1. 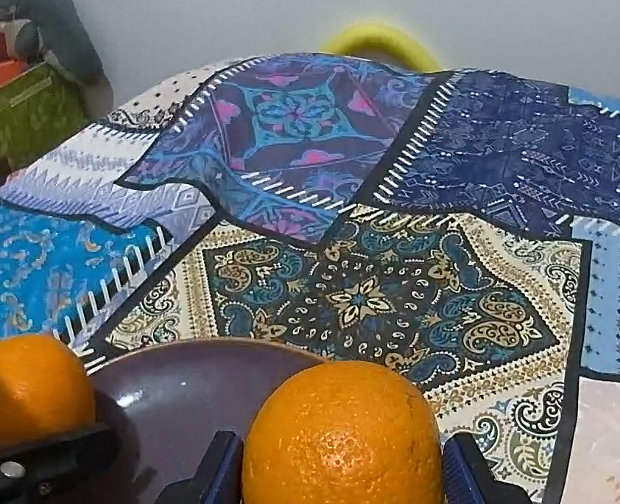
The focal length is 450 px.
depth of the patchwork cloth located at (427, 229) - 278 mm
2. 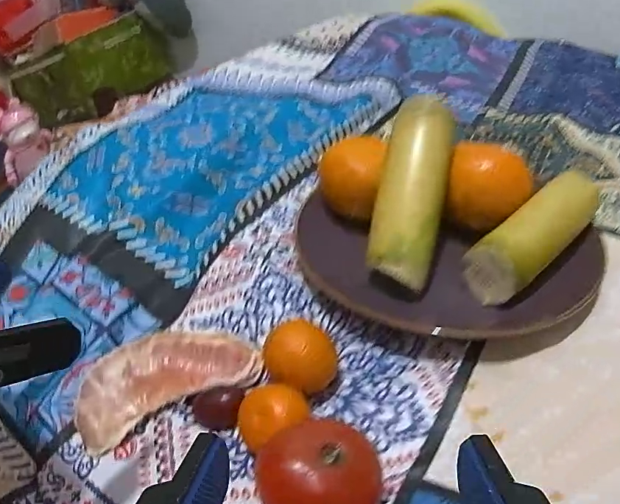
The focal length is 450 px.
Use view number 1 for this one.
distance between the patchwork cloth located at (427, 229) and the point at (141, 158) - 246 mm
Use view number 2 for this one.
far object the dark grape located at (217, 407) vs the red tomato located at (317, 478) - the dark grape
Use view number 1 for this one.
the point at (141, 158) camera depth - 371 mm
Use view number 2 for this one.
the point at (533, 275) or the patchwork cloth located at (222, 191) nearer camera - the point at (533, 275)
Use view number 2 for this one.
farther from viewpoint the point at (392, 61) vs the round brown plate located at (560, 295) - the point at (392, 61)
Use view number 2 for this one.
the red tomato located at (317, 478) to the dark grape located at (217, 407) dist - 75 mm
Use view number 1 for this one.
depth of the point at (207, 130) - 354 mm
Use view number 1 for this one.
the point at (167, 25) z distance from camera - 1198 mm
